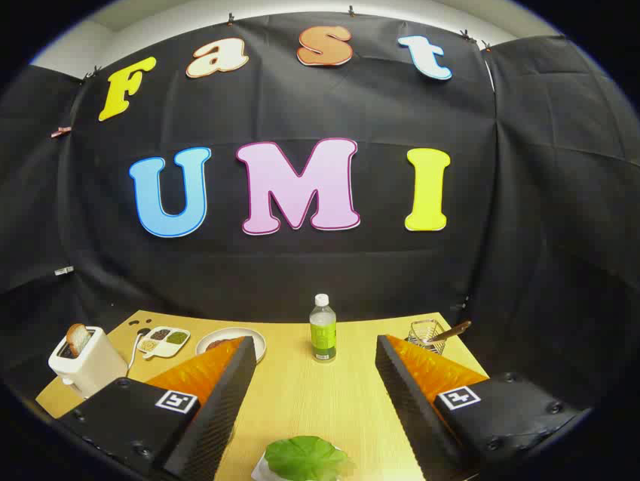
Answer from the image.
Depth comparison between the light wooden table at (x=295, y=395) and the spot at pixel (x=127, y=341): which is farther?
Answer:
Between the light wooden table at (x=295, y=395) and the spot at pixel (x=127, y=341), the more distant from the lens is the spot at pixel (x=127, y=341).
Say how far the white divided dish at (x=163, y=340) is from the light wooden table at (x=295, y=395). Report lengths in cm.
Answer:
The 3D distance between the white divided dish at (x=163, y=340) and the light wooden table at (x=295, y=395) comes to 45.8 centimetres.
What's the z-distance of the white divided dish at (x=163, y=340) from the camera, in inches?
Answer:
In this image, the depth of the white divided dish at (x=163, y=340) is roughly 23.4 inches.
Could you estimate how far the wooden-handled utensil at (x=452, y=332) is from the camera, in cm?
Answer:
Measured from the camera, the wooden-handled utensil at (x=452, y=332) is 45.9 centimetres away.
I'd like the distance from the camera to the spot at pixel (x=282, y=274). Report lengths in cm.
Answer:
Measured from the camera, the spot at pixel (x=282, y=274) is 79.5 centimetres away.
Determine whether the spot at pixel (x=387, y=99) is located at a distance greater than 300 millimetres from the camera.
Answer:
Yes
